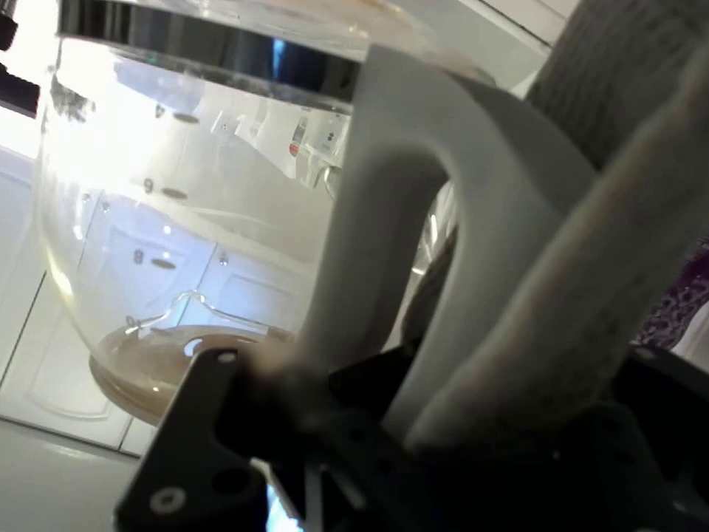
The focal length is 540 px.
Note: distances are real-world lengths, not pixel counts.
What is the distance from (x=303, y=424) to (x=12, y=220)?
170.3 centimetres

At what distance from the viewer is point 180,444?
96mm

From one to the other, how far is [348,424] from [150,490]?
1.39 inches

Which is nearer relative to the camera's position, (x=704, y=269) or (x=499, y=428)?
(x=499, y=428)

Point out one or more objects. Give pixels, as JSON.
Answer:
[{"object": "mat", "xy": [633, 203]}, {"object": "shiny band", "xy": [211, 51]}]

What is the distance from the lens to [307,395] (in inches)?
4.42

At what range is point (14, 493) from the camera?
1.814 m

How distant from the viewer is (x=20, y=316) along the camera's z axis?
1619 mm

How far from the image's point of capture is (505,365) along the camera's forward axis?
0.285 ft

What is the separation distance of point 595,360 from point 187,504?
0.068 m

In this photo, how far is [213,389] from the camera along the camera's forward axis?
0.368ft

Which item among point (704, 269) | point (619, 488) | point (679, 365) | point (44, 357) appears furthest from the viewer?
point (44, 357)

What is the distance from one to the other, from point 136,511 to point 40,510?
223.1cm

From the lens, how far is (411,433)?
0.097 m

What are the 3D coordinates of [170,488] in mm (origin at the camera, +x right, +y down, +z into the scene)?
(-30, 36, 86)

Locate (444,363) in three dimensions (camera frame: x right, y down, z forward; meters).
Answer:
(0.017, 0.018, 0.101)

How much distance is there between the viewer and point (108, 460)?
1873 mm

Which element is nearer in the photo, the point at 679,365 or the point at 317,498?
the point at 317,498
